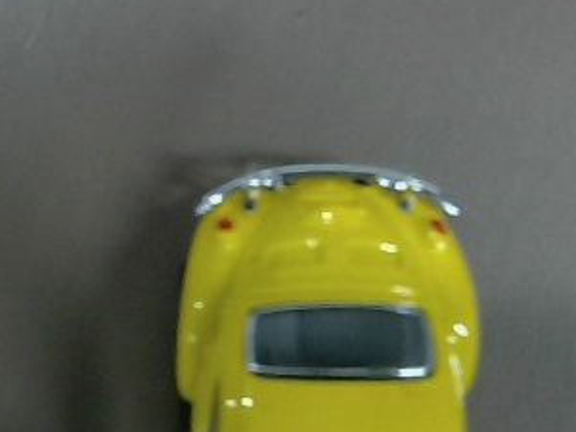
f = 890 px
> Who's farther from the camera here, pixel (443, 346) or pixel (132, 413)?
pixel (132, 413)
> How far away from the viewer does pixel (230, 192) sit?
14.4 cm
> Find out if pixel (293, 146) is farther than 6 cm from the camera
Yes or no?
yes
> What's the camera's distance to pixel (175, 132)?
15.2 cm
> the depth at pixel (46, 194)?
15.2 cm
